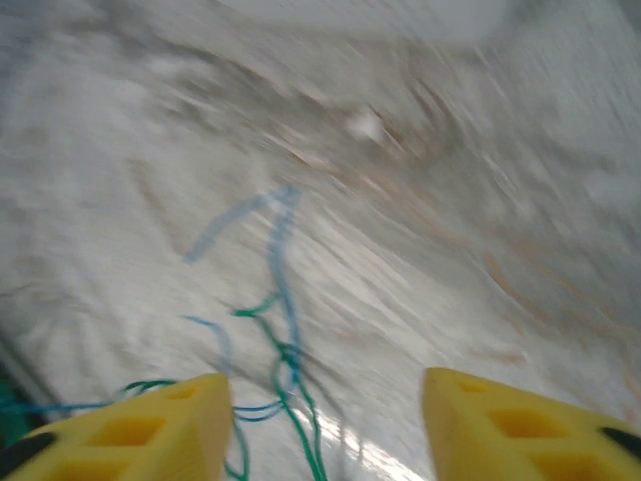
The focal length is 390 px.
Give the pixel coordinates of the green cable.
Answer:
(298, 425)

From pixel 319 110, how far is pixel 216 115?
96mm

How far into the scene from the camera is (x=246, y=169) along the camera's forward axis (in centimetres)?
28.2

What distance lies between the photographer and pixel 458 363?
191 mm

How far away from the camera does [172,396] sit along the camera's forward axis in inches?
3.07

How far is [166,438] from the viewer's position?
0.062 meters

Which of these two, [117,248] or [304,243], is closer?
[304,243]

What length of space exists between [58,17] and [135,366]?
455 mm

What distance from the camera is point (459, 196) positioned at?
0.206 meters

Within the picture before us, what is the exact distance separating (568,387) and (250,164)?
22.8cm

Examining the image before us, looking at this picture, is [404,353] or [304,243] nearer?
[404,353]

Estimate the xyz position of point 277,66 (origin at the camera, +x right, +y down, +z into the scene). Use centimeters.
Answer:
(-3.2, -12.8, 28.6)

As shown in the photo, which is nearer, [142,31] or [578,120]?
[578,120]

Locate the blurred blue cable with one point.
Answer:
(281, 264)

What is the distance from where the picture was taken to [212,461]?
8.0cm

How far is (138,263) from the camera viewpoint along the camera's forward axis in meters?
0.321

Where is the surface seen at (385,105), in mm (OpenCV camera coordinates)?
(38, -82, 237)

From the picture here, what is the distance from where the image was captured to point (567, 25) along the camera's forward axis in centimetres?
19.5

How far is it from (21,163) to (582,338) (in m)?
0.566
